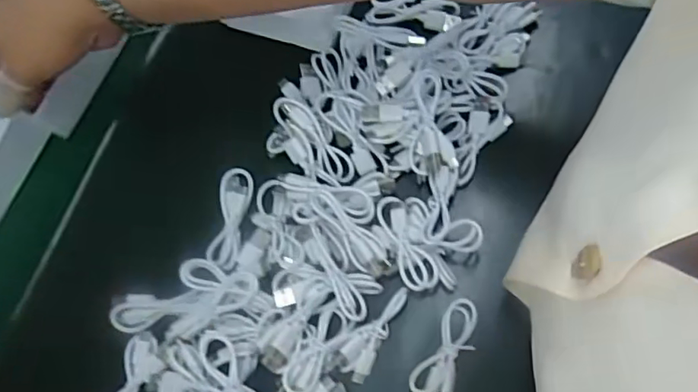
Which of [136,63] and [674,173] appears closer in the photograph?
[674,173]

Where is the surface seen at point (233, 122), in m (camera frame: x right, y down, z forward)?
(-0.115, -0.074, 0.593)

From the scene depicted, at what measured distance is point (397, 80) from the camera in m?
0.412

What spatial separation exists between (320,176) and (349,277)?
8.0 cm

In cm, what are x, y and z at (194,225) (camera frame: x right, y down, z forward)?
(-17.3, 3.6, 65.8)

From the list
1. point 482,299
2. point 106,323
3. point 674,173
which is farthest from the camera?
point 106,323

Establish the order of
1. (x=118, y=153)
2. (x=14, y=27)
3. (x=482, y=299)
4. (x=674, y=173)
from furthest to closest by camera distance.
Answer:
(x=118, y=153), (x=482, y=299), (x=14, y=27), (x=674, y=173)

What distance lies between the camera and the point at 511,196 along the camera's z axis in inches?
21.00

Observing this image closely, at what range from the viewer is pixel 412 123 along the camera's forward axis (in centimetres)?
39.1

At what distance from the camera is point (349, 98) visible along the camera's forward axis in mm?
412

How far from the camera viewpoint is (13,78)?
395 millimetres

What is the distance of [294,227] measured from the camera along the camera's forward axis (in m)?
0.398

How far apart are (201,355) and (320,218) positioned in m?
0.119

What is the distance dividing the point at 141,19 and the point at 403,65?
172 mm

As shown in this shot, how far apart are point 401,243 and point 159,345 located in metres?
0.180

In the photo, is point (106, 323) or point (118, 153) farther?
point (106, 323)

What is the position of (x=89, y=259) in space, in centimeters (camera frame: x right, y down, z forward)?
(-27.8, 7.1, 64.1)

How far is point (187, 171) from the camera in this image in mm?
625

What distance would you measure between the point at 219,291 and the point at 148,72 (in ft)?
0.844

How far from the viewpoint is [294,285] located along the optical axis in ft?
1.245

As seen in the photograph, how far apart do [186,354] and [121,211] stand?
309 millimetres

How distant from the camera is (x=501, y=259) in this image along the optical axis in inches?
21.01

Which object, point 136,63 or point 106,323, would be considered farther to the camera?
point 106,323
